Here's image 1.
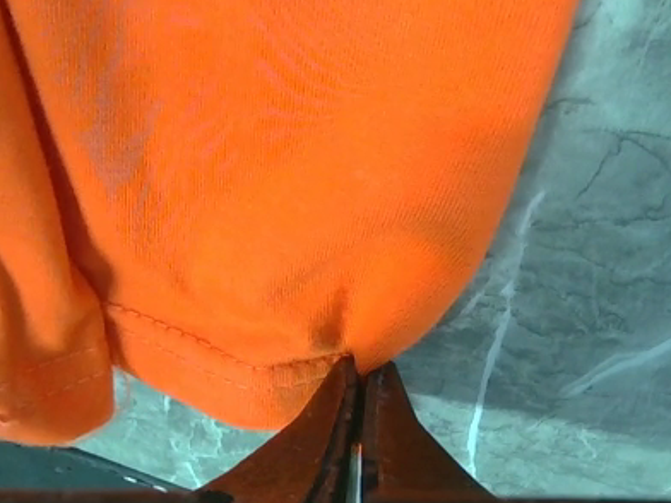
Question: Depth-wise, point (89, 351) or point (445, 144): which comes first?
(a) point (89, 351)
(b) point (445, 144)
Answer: b

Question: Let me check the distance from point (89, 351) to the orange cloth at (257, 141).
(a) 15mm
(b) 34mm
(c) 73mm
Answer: c

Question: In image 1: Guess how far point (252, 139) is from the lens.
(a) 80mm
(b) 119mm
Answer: b

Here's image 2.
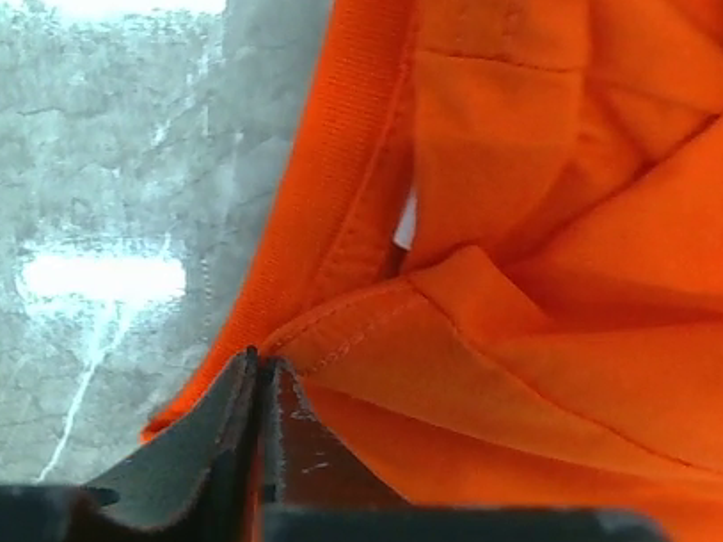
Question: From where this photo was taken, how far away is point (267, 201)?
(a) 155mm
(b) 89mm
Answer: a

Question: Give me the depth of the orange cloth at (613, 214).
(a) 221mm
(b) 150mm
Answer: b

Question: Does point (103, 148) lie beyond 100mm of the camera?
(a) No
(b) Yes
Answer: b

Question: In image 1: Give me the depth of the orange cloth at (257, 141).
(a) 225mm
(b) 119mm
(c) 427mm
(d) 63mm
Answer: b

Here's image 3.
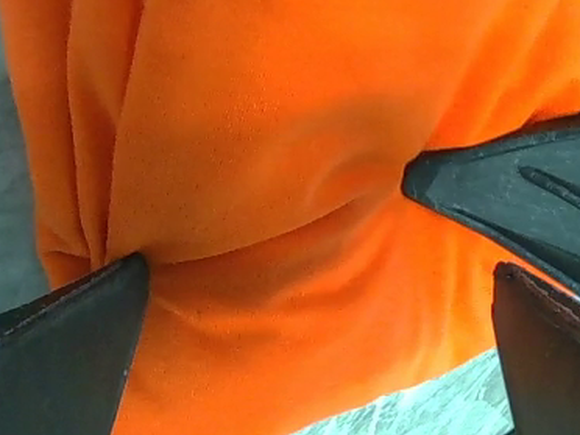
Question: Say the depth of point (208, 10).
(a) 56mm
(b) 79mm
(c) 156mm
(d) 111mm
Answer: d

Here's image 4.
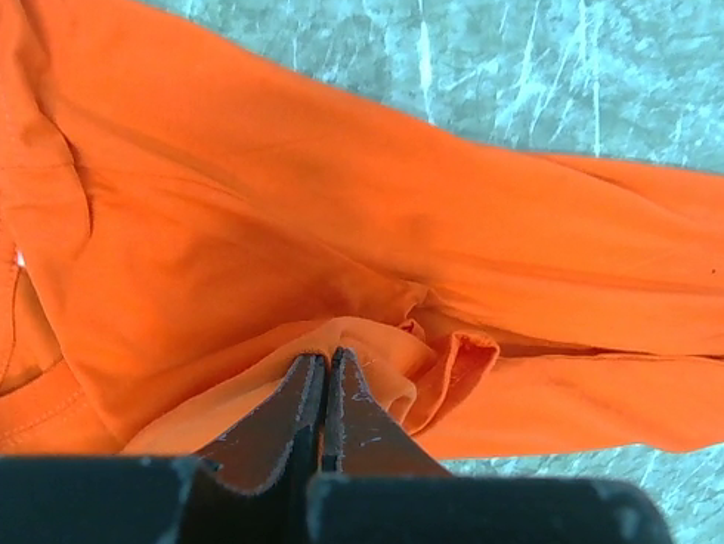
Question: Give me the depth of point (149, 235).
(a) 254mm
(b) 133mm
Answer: a

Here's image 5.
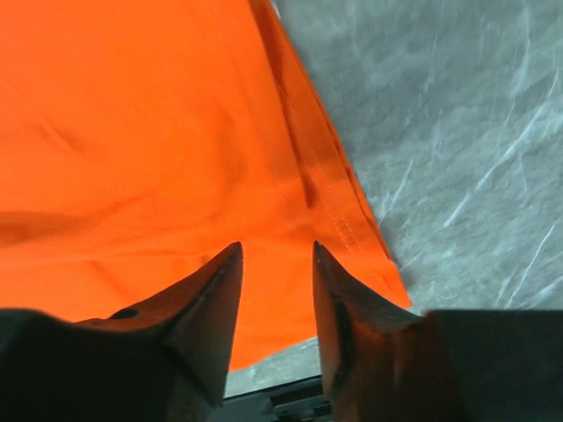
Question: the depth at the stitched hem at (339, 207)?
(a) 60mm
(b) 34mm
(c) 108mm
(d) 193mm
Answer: d

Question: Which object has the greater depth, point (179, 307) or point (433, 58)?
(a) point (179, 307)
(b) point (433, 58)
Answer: b

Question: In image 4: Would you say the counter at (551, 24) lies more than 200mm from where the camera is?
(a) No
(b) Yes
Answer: b

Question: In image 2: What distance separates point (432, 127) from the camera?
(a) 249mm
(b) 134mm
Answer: b

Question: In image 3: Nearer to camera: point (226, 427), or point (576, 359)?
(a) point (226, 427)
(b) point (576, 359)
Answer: b

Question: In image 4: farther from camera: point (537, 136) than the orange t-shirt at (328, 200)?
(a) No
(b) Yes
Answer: b

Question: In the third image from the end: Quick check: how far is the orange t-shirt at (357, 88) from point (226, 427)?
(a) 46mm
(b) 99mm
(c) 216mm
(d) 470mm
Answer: b

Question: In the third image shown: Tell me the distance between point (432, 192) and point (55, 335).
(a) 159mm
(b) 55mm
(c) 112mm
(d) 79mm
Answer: c

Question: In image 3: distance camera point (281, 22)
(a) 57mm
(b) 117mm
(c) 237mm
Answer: b

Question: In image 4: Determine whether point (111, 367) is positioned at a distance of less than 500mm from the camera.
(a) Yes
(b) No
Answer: a

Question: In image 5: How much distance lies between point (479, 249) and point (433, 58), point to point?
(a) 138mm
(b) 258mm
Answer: a

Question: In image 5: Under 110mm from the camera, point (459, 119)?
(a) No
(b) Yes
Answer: a

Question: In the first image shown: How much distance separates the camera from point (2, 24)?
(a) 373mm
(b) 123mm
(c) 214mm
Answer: b

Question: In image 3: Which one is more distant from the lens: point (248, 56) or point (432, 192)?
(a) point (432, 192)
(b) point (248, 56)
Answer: a

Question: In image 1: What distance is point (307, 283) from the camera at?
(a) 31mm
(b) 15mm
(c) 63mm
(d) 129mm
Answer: d

